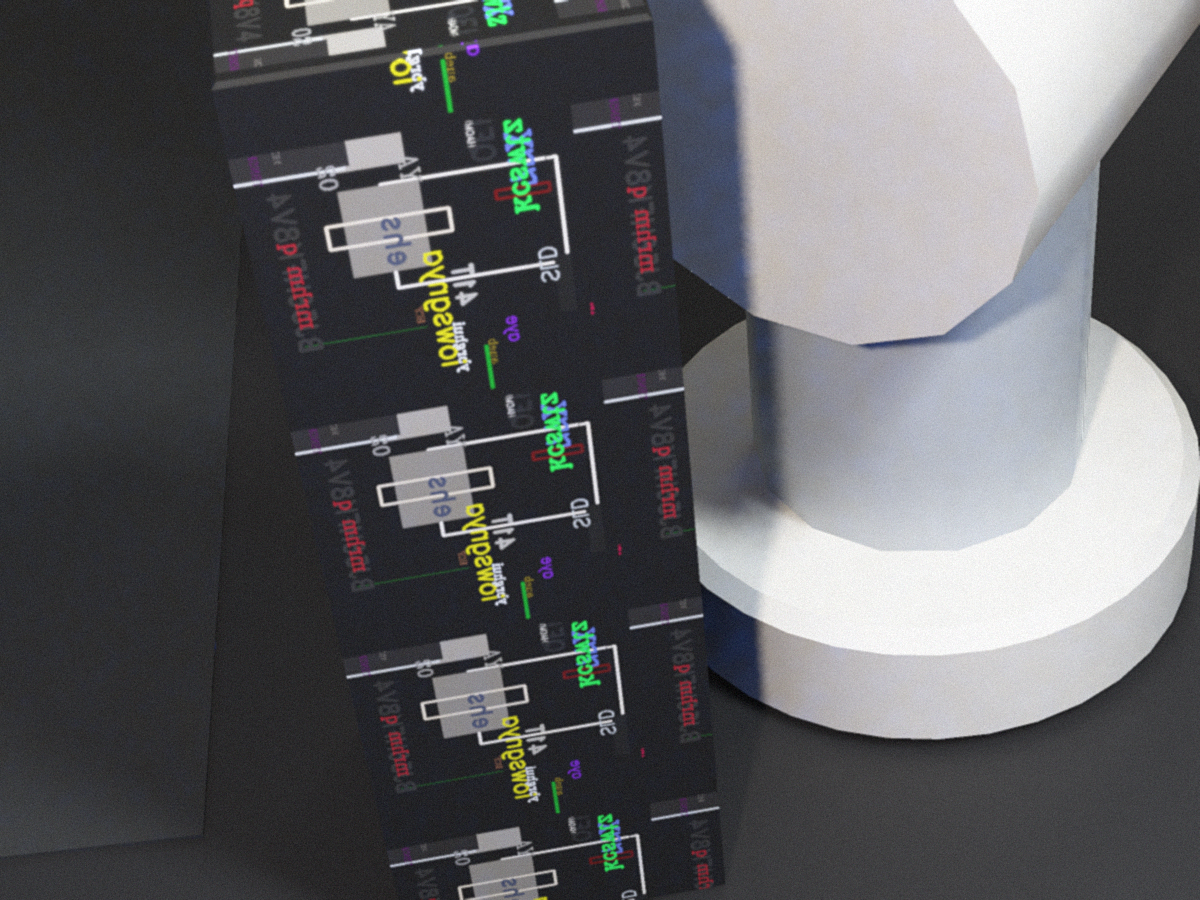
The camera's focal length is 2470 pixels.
Tell me which of pixel <907, 194> and pixel <818, 512> is more distant from the lens. That would be pixel <818, 512>.
I want the one farther from the camera, pixel <1037, 552> or pixel <998, 118>. pixel <1037, 552>
Pixel <715, 200> is how far from the camera? The depth is 476 mm.
What's the camera's distance to pixel <981, 406>? That's 512 mm.
